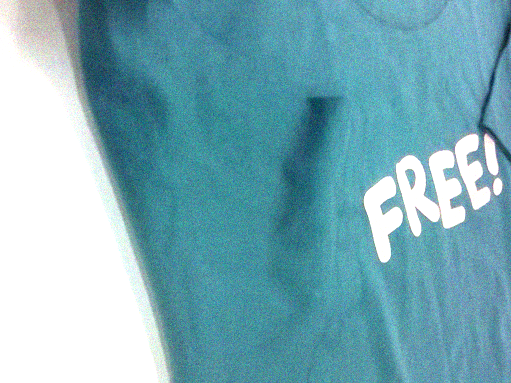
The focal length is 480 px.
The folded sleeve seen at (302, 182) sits 10.2 inches from the camera.
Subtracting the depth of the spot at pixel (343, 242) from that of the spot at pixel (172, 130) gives -2.5 inches.
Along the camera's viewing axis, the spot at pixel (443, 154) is 13.9 inches out.
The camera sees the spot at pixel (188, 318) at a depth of 8.4 inches.
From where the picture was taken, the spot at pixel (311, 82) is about 10.6 inches away.
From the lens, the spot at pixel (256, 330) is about 9.3 inches away.
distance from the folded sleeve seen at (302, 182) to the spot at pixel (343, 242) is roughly 1.9 inches
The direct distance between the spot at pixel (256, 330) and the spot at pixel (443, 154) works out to 8.0 inches.
